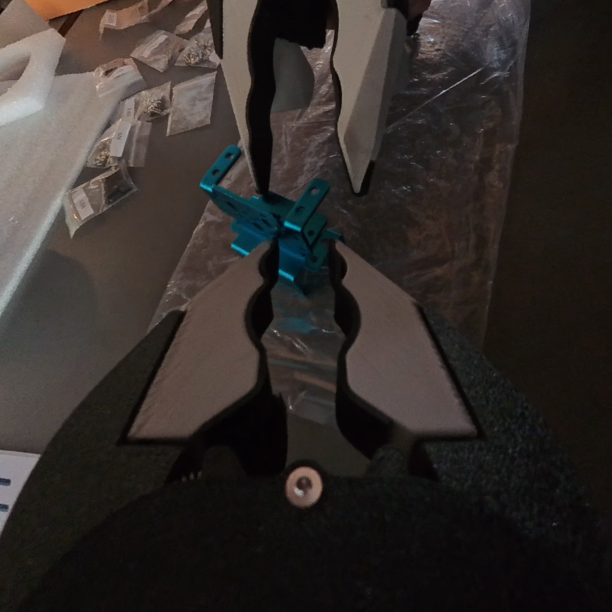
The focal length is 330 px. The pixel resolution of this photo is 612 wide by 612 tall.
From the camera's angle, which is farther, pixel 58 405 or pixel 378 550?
pixel 58 405

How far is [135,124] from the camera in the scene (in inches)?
9.85

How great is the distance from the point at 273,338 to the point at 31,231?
0.219 metres

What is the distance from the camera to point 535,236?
15.6 cm

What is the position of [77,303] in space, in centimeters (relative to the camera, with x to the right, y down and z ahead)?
(-15.1, -0.4, 22.0)

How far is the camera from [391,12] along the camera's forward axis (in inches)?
4.05

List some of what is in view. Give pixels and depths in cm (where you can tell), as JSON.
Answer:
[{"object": "blue metal bracket assembly", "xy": [277, 221], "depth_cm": 13.4}, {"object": "clear plastic bag", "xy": [447, 136]}]

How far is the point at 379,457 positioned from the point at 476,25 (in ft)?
0.906

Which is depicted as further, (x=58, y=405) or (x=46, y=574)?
(x=58, y=405)

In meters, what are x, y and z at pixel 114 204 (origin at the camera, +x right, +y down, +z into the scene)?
(-0.143, -0.078, 0.240)

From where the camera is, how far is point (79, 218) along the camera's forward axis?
24.0 centimetres

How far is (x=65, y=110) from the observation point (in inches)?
11.41

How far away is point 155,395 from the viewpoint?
0.072 meters

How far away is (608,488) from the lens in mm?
126

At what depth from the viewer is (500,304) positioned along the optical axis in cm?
15.2

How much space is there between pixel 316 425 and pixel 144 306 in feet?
0.417

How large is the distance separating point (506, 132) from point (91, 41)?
421mm
